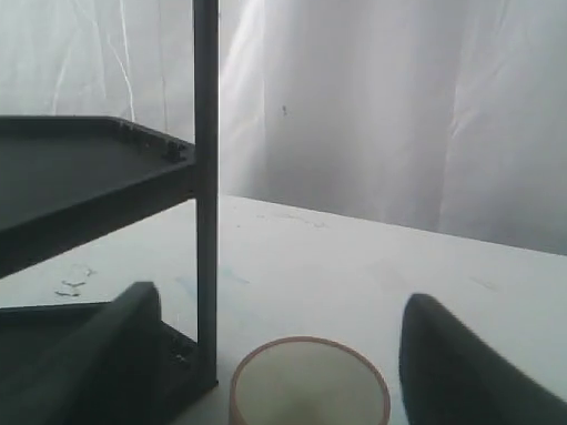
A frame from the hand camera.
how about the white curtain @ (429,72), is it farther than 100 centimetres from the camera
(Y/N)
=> N
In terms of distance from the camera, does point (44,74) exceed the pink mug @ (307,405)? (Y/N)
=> Y
